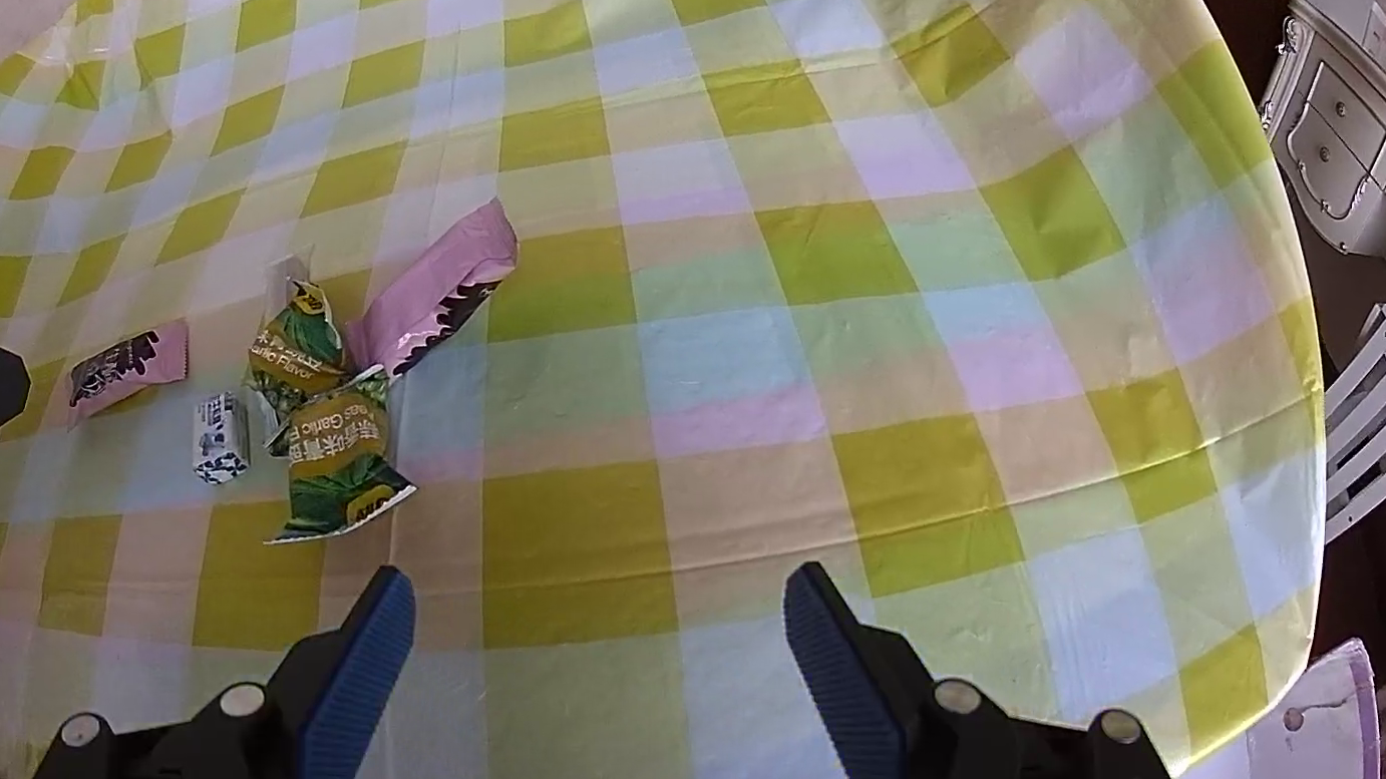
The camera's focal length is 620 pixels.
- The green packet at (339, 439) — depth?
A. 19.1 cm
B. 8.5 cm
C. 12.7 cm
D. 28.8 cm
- A.
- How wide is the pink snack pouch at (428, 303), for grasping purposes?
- 2.8 cm
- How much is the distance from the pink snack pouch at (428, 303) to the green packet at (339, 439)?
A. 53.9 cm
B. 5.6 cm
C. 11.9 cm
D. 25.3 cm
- B.
